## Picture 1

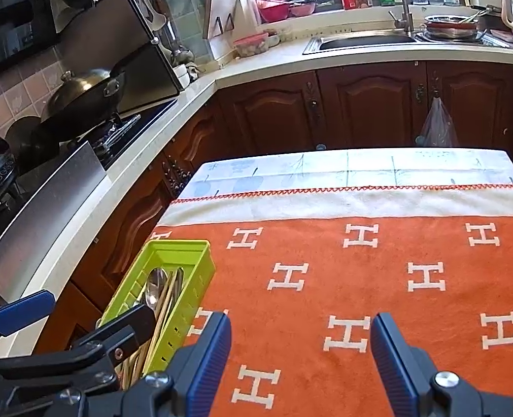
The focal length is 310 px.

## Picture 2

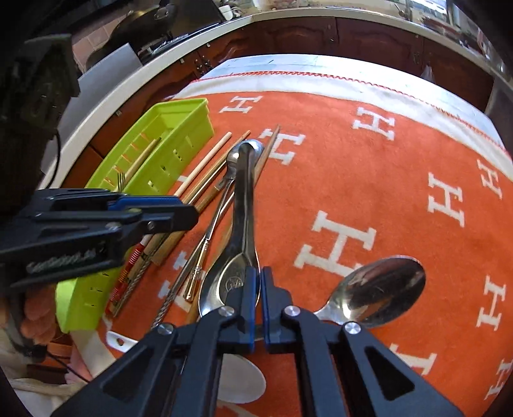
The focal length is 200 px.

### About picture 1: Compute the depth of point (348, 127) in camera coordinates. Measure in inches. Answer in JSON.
{"result_in": 40.4}

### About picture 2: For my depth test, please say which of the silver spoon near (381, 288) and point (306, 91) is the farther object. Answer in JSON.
{"result": "point (306, 91)"}

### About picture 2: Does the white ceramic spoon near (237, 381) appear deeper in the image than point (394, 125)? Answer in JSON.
{"result": false}

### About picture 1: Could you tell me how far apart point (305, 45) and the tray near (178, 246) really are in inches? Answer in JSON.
{"result_in": 41.9}

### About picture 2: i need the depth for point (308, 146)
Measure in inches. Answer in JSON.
{"result_in": 6.7}

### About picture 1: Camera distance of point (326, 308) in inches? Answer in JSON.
{"result_in": 13.2}

